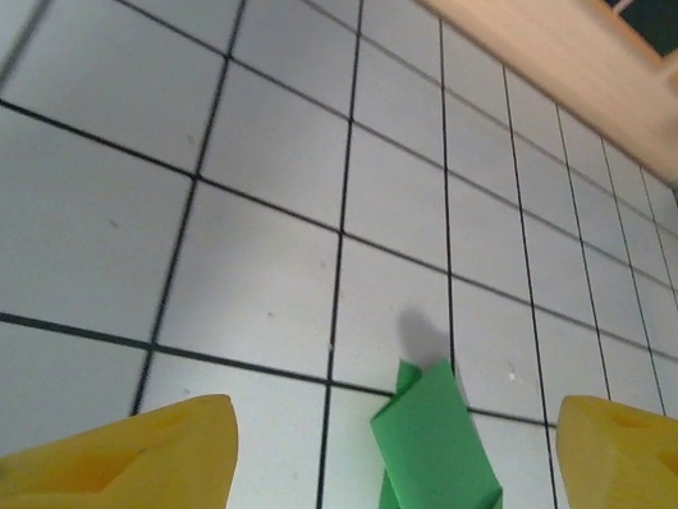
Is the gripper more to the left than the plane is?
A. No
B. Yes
B

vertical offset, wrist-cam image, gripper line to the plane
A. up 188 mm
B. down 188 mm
B

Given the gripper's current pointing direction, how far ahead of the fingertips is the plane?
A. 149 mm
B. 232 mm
A

